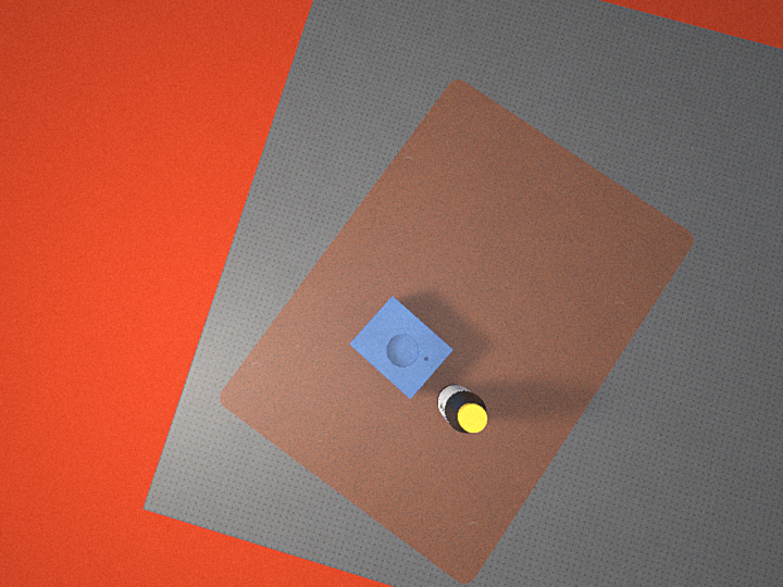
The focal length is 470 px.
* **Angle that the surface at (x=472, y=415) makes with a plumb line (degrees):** 90
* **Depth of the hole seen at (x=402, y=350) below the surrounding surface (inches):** 0.4
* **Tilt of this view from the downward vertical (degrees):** 6
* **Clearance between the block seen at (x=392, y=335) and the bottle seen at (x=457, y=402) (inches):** 1.2
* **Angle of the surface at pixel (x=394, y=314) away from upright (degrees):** 90
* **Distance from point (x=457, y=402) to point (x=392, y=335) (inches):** 4.9
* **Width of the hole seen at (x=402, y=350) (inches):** 1.7
